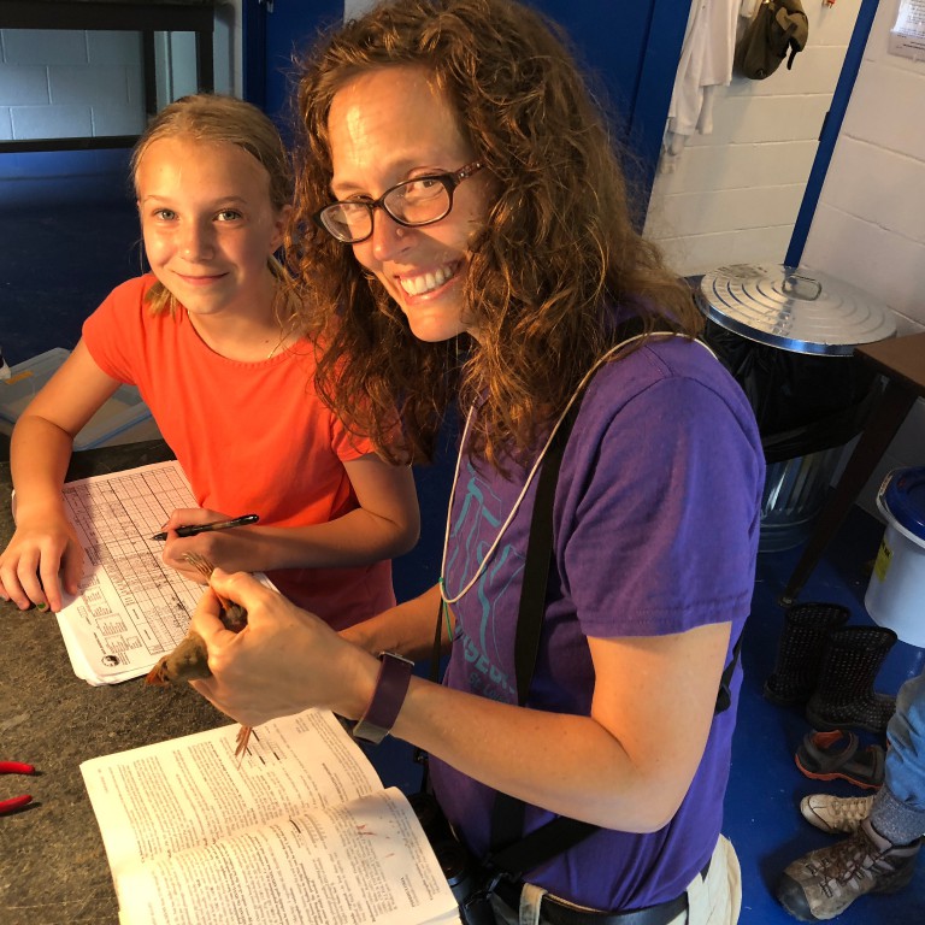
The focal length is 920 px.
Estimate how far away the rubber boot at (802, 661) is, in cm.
231.6
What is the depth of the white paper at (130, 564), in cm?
120.8
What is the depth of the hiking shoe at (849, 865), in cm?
189.4
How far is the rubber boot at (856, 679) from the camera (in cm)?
226.8
